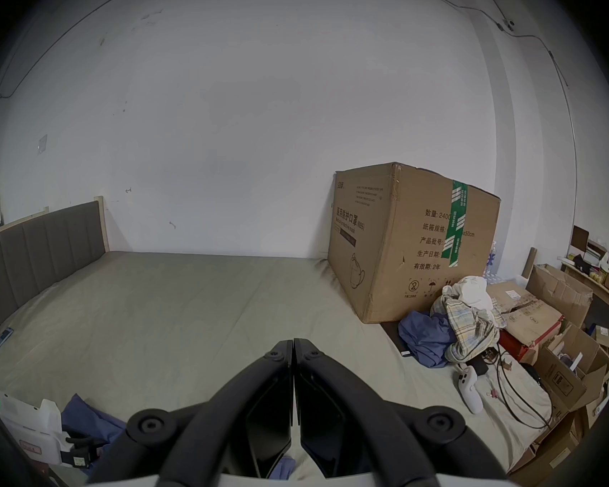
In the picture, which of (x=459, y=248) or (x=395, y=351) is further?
(x=459, y=248)

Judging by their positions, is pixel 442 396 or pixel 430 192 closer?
pixel 442 396

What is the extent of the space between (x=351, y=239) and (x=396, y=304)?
0.312m

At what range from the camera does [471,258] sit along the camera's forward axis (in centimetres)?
58.7

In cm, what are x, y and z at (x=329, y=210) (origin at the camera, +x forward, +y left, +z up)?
(112.9, -14.2, 18.4)

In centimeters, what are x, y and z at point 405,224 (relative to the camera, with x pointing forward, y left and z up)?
(52.7, -28.3, 5.5)

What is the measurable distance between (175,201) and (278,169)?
61.8 centimetres

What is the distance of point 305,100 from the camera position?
0.932 meters

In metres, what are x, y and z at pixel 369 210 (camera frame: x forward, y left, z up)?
(0.636, -0.212, 0.107)

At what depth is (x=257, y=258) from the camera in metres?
1.087

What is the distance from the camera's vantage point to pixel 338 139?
1016 millimetres

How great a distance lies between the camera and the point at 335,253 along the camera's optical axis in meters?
1.016

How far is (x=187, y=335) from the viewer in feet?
1.522

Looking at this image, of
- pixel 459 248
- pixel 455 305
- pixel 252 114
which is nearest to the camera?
pixel 455 305

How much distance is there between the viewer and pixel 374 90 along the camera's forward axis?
0.939m

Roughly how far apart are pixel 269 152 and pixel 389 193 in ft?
2.374

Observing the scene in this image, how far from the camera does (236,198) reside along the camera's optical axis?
1.048 metres

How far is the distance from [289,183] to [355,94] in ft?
2.151

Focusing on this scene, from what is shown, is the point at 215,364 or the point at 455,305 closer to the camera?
the point at 215,364

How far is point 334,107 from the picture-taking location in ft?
3.142

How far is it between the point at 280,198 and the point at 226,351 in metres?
0.822

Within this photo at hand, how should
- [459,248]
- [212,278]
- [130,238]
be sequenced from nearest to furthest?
1. [459,248]
2. [212,278]
3. [130,238]

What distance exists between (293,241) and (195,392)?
92.2cm
